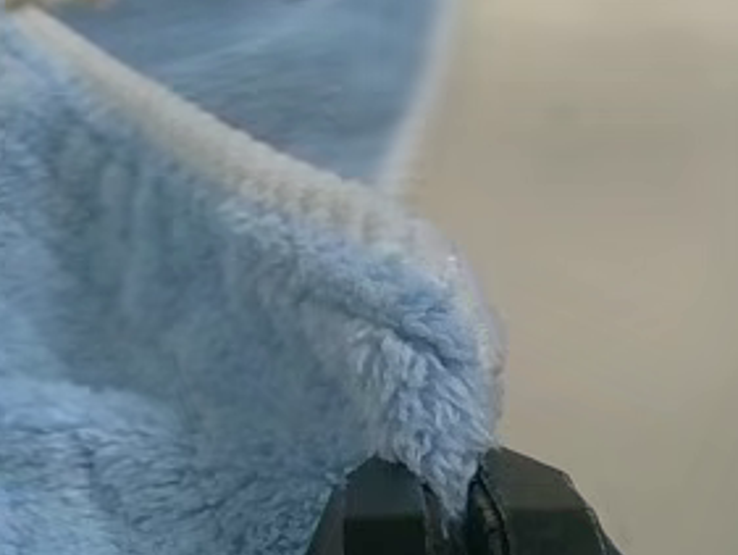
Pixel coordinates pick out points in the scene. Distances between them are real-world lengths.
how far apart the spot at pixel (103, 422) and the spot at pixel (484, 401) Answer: 55 millimetres
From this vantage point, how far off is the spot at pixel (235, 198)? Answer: 117 millimetres
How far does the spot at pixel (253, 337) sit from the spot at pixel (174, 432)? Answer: 19 millimetres
